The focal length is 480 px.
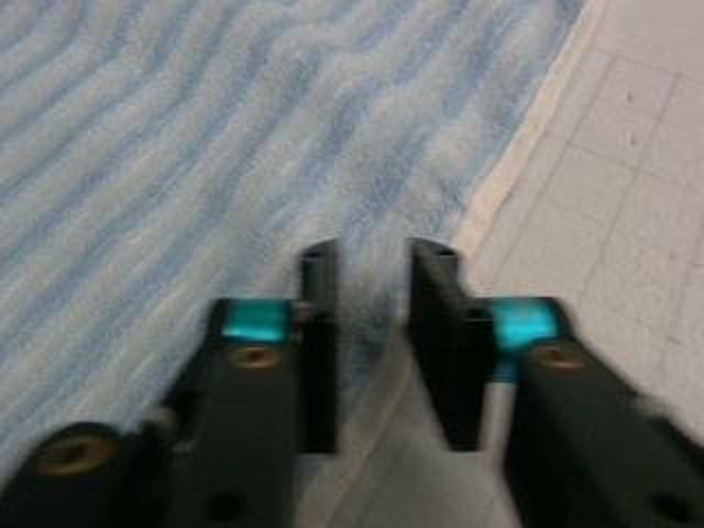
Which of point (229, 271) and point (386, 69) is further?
point (386, 69)

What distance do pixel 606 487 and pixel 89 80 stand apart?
0.176m

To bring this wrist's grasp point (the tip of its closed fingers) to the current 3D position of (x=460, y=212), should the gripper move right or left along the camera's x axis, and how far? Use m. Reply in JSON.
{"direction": "right", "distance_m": 0.027}

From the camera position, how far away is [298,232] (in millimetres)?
125

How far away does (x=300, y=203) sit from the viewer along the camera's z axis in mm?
130

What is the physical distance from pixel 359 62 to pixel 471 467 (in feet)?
0.420

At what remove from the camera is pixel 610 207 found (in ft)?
0.432

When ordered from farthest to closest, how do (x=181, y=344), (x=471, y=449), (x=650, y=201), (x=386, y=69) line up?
(x=386, y=69) → (x=650, y=201) → (x=181, y=344) → (x=471, y=449)

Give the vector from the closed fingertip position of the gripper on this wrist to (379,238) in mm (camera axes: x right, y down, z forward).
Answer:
(5, -13, 12)

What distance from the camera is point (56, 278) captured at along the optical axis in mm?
116

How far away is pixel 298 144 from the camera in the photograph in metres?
0.141

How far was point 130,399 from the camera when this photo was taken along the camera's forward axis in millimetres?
99

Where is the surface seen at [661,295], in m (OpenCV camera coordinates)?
(0.074, 0.008, 0.118)

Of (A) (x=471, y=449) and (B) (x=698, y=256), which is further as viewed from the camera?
(B) (x=698, y=256)

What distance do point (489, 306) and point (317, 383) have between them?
3.0 cm

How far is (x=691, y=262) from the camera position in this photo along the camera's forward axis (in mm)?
123

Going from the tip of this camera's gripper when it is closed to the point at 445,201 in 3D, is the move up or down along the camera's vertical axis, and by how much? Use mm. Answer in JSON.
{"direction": "up", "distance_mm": 23}

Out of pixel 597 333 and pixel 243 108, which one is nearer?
pixel 597 333

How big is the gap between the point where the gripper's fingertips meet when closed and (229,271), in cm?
3.4

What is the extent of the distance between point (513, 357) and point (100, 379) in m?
0.086

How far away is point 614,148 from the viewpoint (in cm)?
14.3

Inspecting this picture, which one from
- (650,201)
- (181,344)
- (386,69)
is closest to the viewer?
(181,344)

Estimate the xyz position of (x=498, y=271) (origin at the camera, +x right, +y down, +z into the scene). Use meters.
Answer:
(0.036, 0.002, 0.121)

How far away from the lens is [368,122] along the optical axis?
14.6 cm

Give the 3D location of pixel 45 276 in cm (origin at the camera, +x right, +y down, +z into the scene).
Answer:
(-7.8, 0.3, 11.6)

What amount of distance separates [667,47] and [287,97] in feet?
0.429

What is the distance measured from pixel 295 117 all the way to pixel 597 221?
0.296ft
